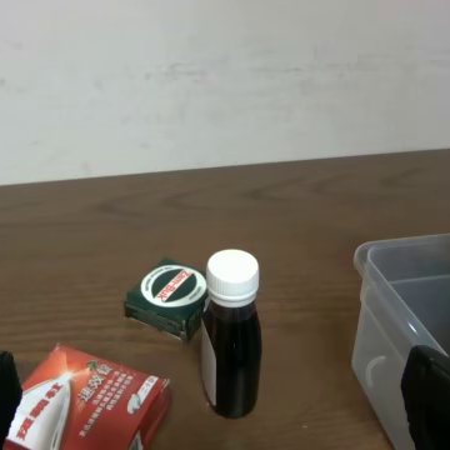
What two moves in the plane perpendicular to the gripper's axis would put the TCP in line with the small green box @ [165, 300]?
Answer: Left: 1.1 in / down: 5.1 in
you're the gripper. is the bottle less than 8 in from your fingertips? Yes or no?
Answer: Yes
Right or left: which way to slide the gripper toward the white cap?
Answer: Right
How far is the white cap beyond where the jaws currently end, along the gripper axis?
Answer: 4.8 in
